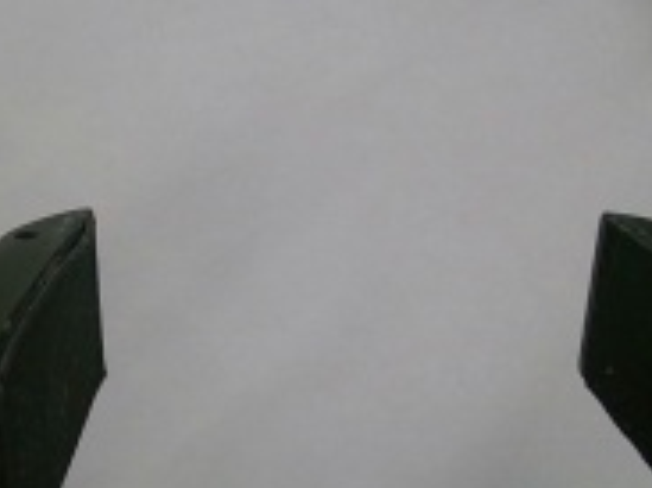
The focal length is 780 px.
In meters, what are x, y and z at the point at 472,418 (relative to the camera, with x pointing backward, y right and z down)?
(-0.209, 0.038, 0.047)

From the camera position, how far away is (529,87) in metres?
0.250

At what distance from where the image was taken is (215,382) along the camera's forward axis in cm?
19.8

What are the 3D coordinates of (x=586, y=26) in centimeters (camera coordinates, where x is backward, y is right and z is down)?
(-26.4, 8.6, -7.2)

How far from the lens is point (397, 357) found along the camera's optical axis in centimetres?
21.0

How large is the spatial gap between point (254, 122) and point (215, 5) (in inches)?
1.64

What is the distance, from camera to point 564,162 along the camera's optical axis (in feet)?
0.797

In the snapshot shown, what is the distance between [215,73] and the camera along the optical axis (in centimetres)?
22.9

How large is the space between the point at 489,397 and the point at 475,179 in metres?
0.064

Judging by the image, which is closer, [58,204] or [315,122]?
[58,204]

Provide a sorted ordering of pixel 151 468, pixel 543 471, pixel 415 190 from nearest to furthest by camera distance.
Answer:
pixel 151 468 → pixel 543 471 → pixel 415 190

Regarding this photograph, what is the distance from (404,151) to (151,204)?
7.6cm

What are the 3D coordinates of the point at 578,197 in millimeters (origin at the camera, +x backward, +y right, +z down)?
(-240, 76, -14)

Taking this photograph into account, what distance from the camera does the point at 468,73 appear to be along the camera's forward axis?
24.7 cm

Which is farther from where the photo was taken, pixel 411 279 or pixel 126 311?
pixel 411 279

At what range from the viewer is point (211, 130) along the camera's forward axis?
0.728 feet

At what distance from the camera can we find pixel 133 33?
0.747 feet

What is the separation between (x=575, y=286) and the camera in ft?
0.751

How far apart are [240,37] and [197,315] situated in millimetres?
88

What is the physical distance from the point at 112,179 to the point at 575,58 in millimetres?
154

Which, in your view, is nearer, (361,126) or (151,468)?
(151,468)

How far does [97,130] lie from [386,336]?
0.099m

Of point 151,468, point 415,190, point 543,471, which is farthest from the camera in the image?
point 415,190
